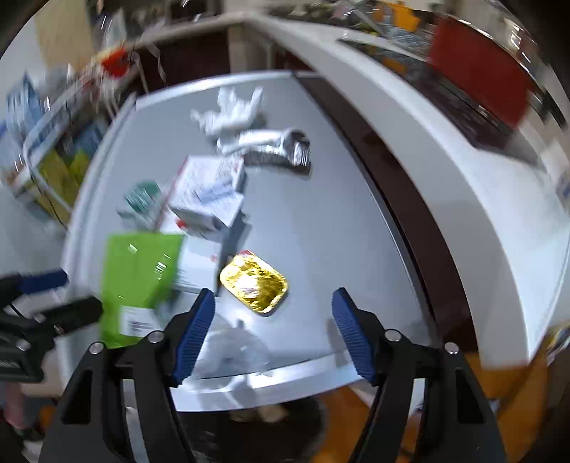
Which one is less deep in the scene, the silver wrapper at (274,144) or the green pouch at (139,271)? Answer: The green pouch
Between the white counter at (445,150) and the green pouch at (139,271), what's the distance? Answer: 24.5 cm
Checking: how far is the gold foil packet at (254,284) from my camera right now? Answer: 16.8 cm
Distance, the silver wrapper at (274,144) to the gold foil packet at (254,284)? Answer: 15.5 cm
